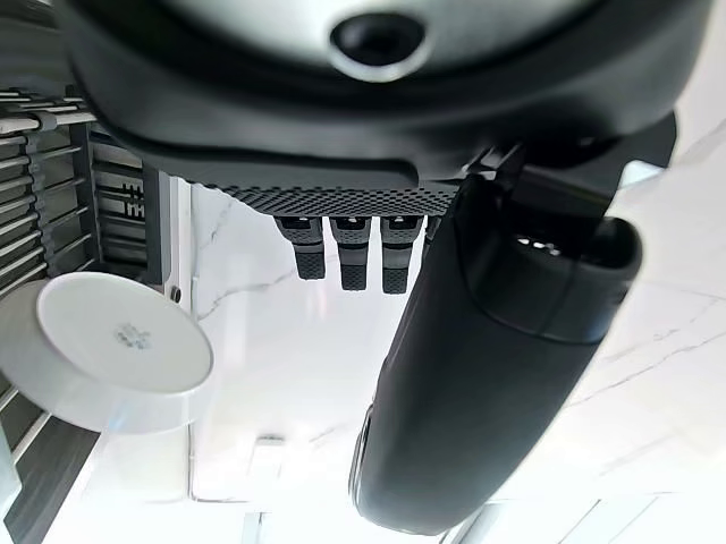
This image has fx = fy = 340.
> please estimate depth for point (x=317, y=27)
43 millimeters
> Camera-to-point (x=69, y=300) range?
302 millimeters
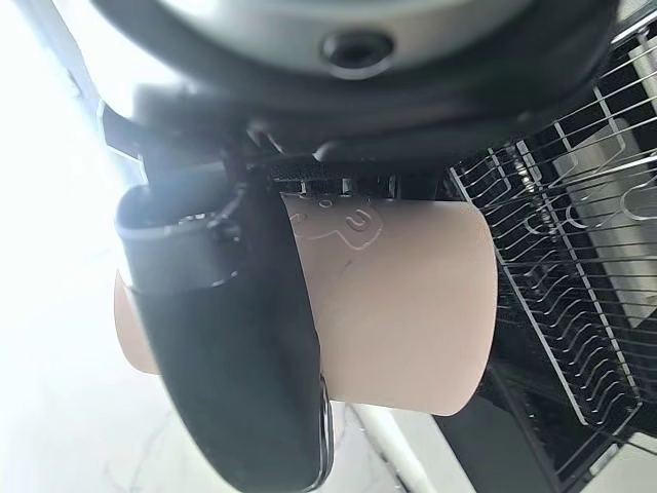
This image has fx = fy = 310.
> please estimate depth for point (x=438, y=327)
89 millimeters
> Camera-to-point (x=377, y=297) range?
86 millimeters
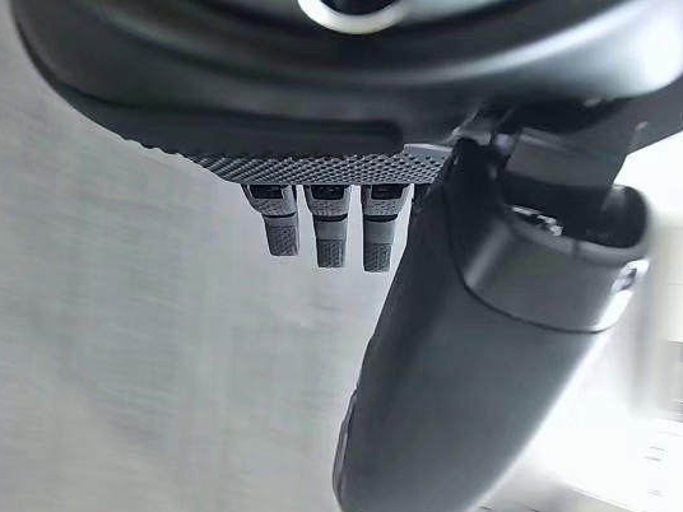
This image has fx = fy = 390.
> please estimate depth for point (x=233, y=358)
644 millimeters
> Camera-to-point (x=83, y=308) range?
517 millimeters
